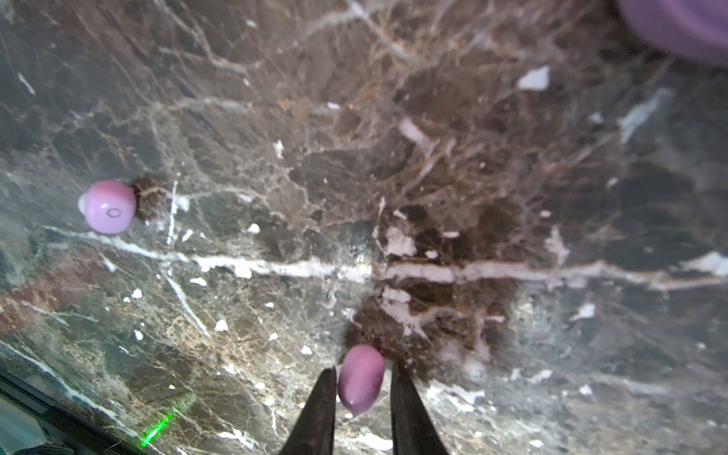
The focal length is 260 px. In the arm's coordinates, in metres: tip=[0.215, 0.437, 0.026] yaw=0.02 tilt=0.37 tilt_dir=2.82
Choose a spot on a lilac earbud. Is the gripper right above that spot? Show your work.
Lilac earbud: at (361, 388)
Going straight down, the gripper lands at: (358, 382)
Offset right in the picture: about 0.003 m
Offset up in the picture: about 0.006 m (measured parallel to the ground, though from here the point appears below the landing spot)
Picture right, in the arm's axes = (cos(yaw), sin(yaw)) = (cos(0.02), sin(0.02)) = (1.000, 0.020)
Picture up, in the arm's axes = (-sin(yaw), cos(yaw)) = (-0.020, 1.000)
Move = offset right * picture right + offset up * picture up = 0.003 * (1.000, 0.020) + 0.006 * (-0.020, 1.000) = (0.003, 0.006) m
New position = tip + move = (0.215, 0.437) + (0.003, 0.006) = (0.218, 0.443) m
Length of the move = sqrt(0.003^2 + 0.006^2) = 0.007 m
Lined up (within 0.02 m)? 0.007 < 0.02, so yes
